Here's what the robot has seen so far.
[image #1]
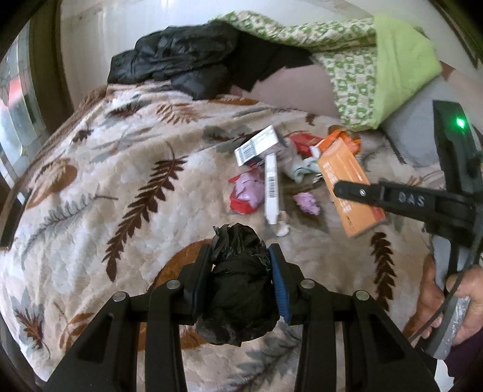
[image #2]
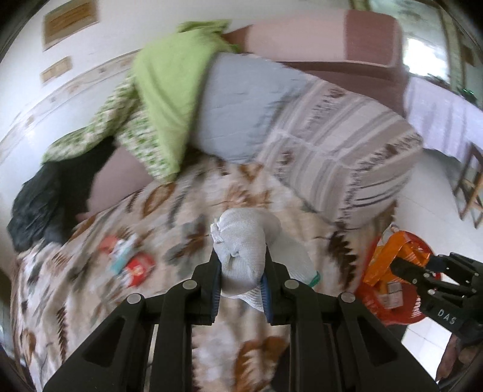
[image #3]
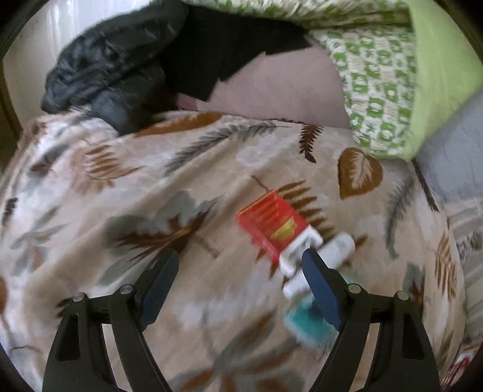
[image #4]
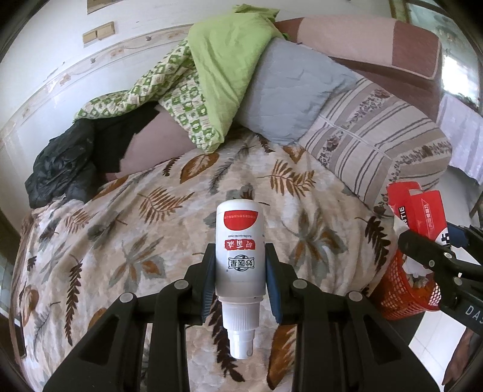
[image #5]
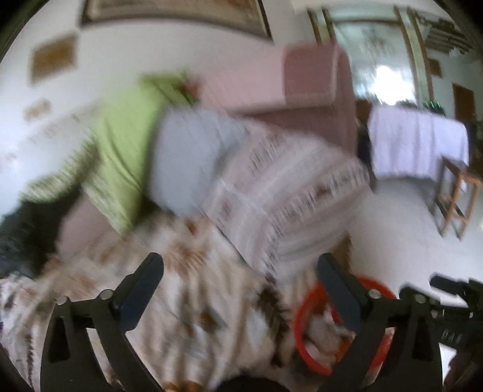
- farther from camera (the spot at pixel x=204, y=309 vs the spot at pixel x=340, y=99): the spot at pixel x=340, y=99
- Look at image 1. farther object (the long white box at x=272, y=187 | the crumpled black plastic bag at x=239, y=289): the long white box
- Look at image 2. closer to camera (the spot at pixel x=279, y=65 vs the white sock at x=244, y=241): the white sock at x=244, y=241
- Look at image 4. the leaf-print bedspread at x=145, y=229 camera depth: 40.4 centimetres
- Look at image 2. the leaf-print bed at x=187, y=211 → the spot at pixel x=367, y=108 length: 54.0 centimetres
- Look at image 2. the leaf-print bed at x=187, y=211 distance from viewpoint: 47.5 centimetres
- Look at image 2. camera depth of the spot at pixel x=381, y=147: 28.4 centimetres
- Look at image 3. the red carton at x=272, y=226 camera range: 19.5 centimetres
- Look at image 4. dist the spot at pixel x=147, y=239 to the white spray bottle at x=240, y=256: 36.0 centimetres
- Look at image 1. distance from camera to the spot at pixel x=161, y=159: 29.7 centimetres
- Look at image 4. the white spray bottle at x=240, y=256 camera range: 9.5 centimetres
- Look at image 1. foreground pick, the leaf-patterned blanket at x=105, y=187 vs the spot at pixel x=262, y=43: the leaf-patterned blanket at x=105, y=187
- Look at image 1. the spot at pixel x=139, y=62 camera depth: 43.3 centimetres
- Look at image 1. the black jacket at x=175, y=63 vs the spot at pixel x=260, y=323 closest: the spot at pixel x=260, y=323
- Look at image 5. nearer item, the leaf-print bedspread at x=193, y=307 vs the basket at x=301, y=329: the basket
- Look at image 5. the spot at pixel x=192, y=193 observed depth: 61.1 centimetres
